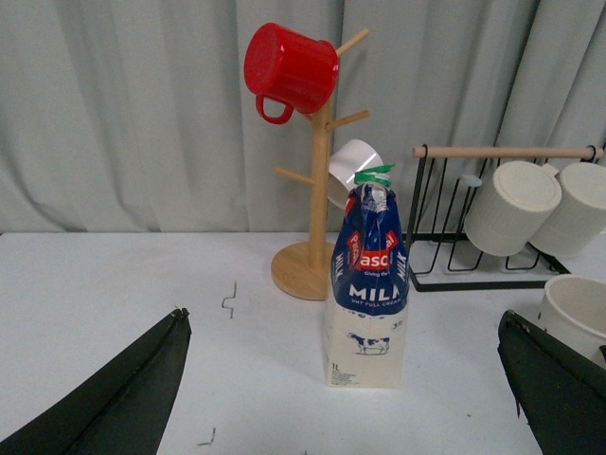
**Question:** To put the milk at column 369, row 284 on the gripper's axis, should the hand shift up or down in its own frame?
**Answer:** Shift down.

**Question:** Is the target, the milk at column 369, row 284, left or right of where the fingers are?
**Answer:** Looks like right.

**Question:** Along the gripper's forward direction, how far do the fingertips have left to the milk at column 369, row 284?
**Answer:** About 0.162 m.

